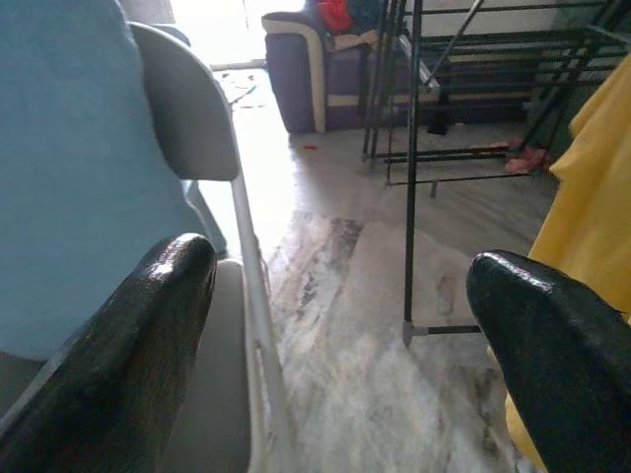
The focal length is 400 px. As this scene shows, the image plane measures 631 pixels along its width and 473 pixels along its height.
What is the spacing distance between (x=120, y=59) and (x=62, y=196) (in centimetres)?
14.5

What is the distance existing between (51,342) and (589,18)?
4.217 feet

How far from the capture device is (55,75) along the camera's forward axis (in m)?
0.36

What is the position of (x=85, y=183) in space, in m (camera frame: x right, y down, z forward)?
(-0.227, -0.050, 0.390)

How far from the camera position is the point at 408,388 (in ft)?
2.67

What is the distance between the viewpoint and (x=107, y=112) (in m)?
0.38

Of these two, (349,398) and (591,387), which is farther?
(349,398)

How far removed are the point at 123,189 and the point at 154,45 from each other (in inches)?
6.54

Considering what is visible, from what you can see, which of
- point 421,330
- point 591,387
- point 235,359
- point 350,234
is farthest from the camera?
point 350,234

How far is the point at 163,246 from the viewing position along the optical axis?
8.8 centimetres

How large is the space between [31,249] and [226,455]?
284 millimetres

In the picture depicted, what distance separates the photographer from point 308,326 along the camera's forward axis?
3.077ft

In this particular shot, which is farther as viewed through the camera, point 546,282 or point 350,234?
point 350,234

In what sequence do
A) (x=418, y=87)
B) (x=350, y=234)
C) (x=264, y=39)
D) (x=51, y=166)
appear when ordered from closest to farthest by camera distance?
1. (x=51, y=166)
2. (x=418, y=87)
3. (x=350, y=234)
4. (x=264, y=39)

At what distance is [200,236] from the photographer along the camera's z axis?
0.10 meters

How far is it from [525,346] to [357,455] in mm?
750

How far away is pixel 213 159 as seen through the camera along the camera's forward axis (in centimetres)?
45.5

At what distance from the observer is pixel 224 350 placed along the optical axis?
47.7 cm

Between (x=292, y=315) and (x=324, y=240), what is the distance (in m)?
0.27

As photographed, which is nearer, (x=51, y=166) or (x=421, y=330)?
(x=51, y=166)

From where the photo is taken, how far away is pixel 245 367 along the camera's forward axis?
1.522 ft

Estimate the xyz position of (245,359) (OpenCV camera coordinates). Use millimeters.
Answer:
(-85, 148, 472)

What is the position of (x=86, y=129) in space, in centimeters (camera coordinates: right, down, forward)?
(-21.9, -9.9, 37.7)
